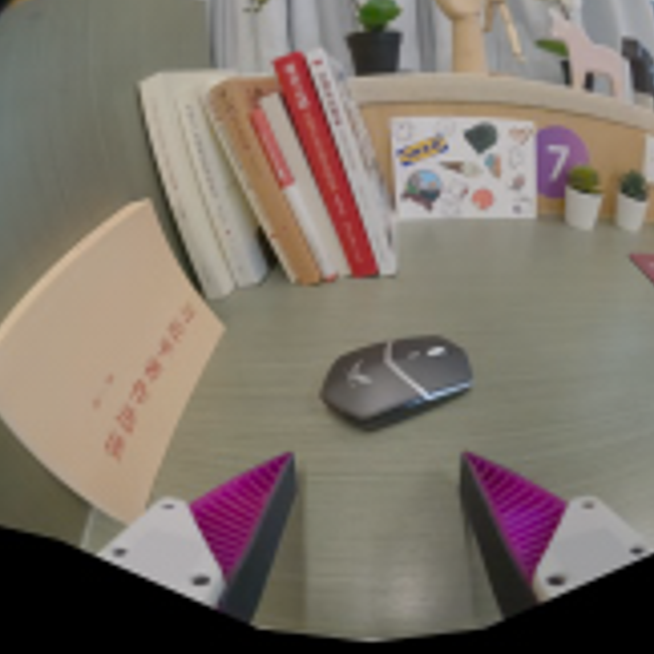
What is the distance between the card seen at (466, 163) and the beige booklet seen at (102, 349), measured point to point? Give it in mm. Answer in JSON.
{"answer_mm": 476}
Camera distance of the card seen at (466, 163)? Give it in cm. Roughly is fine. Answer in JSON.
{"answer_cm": 43}
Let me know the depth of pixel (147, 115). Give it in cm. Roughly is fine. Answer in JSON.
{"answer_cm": 27}
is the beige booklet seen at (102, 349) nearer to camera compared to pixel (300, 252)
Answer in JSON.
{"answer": true}
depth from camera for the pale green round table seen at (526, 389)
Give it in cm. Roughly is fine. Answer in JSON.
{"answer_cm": 22}
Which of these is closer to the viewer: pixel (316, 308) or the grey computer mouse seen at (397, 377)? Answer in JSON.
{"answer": "grey computer mouse seen at (397, 377)"}
